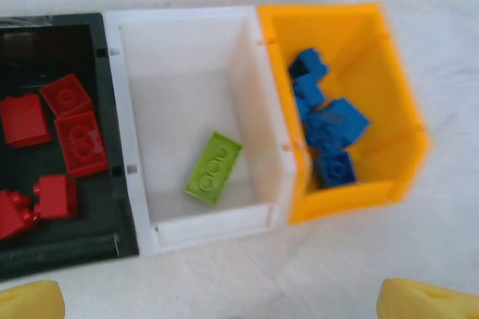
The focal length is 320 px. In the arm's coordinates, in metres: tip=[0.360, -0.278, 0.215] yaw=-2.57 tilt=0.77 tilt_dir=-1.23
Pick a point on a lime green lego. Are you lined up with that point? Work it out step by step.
Lime green lego: pixel (215, 164)
Where the gripper would land, going straight down: (170, 280)
Gap right in the picture ≈ 0.035 m
Gap up in the picture ≈ 0.101 m
Picture right, in the arm's axes = (cos(yaw), sin(yaw)) = (cos(-2.57), sin(-2.57)) = (-0.841, -0.541)
Picture up, in the arm's axes = (-sin(yaw), cos(yaw)) = (0.541, -0.841)
Move = gap right × picture right + gap up × picture up = 0.035 × (-0.841, -0.541) + 0.101 × (0.541, -0.841) = (0.025, -0.104) m
Goal = tip + move = (0.360, -0.278) + (0.025, -0.104) = (0.385, -0.382) m
Length of the move = √(0.025² + (-0.104)²) = 0.107 m
Lined up (within 0.02 m)? 0.107 ≥ 0.02, so no
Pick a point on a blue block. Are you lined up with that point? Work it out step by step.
Blue block: pixel (333, 168)
Where the gripper would land, going straight down: (170, 280)
Gap right in the picture ≈ 0.145 m
Gap up in the picture ≈ 0.099 m
Picture right, in the arm's axes = (cos(yaw), sin(yaw)) = (cos(-2.57), sin(-2.57)) = (-0.841, -0.541)
Picture up, in the arm's axes = (-sin(yaw), cos(yaw)) = (0.541, -0.841)
Move = gap right × picture right + gap up × picture up = 0.145 × (-0.841, -0.541) + 0.099 × (0.541, -0.841) = (-0.068, -0.162) m
Goal = tip + move = (0.360, -0.278) + (-0.068, -0.162) = (0.292, -0.440) m
Length of the move = √((-0.068)² + (-0.162)²) = 0.176 m
Lined up (within 0.02 m)? 0.176 ≥ 0.02, so no
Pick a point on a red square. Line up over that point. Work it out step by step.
Red square: pixel (22, 116)
Where the gripper would land, going straight down: (170, 280)
Gap right in the picture ≈ -0.131 m
Gap up in the picture ≈ 0.132 m
Picture right, in the arm's axes = (cos(yaw), sin(yaw)) = (cos(-2.57), sin(-2.57)) = (-0.841, -0.541)
Picture up, in the arm's axes = (-sin(yaw), cos(yaw)) = (0.541, -0.841)
Move = gap right × picture right + gap up × picture up = -0.131 × (-0.841, -0.541) + 0.132 × (0.541, -0.841) = (0.182, -0.040) m
Goal = tip + move = (0.360, -0.278) + (0.182, -0.040) = (0.542, -0.318) m
Length of the move = √(0.182² + (-0.040)²) = 0.186 m
Lined up to begin with (within 0.02 m)? 0.186 ≥ 0.02, so no
